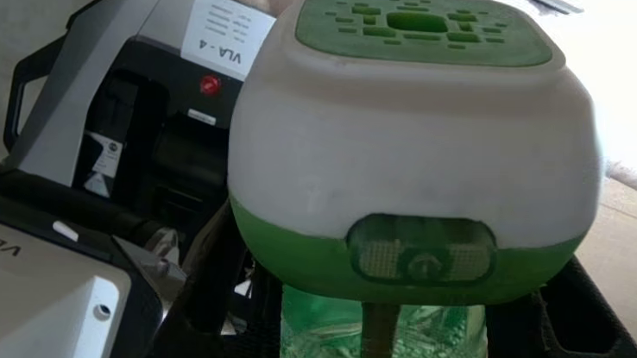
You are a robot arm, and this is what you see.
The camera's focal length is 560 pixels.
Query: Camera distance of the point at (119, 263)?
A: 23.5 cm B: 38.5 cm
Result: B: 38.5 cm
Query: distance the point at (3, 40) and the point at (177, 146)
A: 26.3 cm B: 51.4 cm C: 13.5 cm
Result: B: 51.4 cm
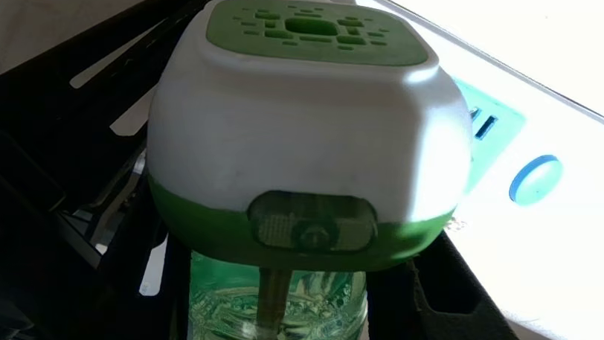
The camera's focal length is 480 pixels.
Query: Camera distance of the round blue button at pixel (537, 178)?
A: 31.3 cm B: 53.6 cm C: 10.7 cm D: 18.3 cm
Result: D: 18.3 cm
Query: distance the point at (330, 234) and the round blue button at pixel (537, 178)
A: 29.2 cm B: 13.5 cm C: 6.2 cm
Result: B: 13.5 cm
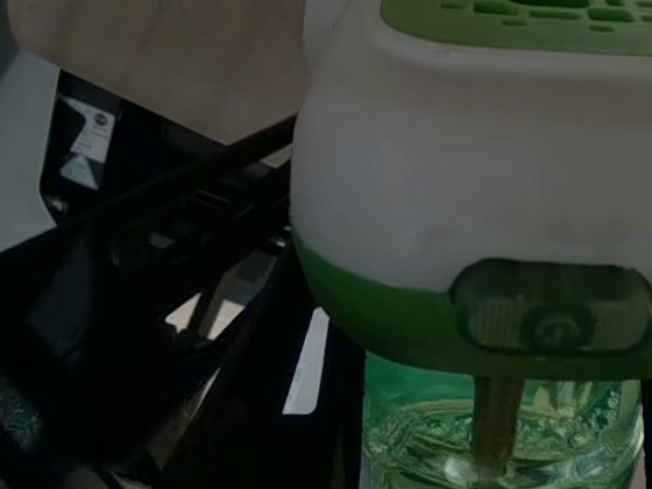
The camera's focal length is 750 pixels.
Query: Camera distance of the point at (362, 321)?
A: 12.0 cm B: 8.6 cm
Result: B: 8.6 cm
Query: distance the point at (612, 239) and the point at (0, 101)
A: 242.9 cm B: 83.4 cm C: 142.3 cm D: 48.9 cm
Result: B: 83.4 cm
